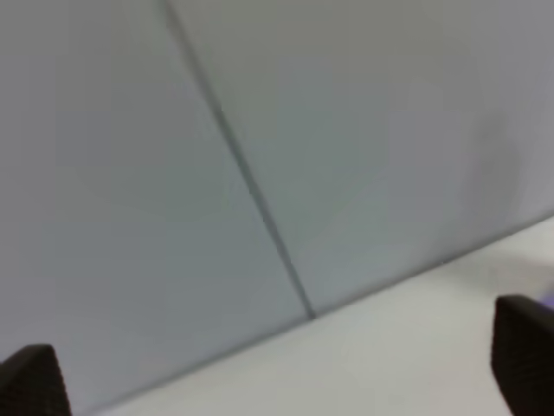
The camera's distance to point 149,279 comes out to 23.0 in.
Taking depth into account, point 43,31 and point 288,126 are 9.3 in apart.
The vector from point 149,279 to point 474,132 has a length of 16.0 in.
From where the picture was taken, point 424,198 is about 25.0 in away.
Of the two, point 371,66 and point 43,31, the farther is point 371,66.
The straight-line distance between point 371,66 and point 275,355 is 13.1 in.
Point 474,132 sits 24.1 in from the camera.
Point 288,126 has a depth from the camera of 21.4 in.
